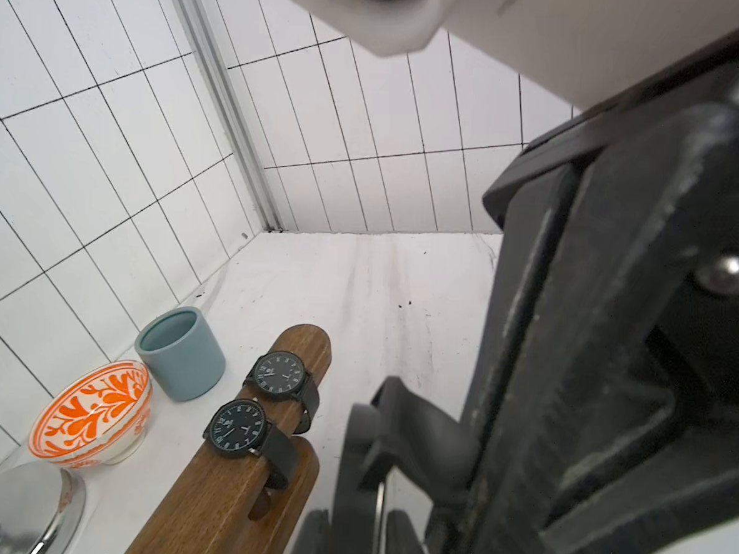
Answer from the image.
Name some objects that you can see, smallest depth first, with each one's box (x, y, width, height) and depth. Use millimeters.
orange patterned bowl: [28, 361, 125, 107], 423 mm
blue ceramic cup: [134, 306, 92, 95], 436 mm

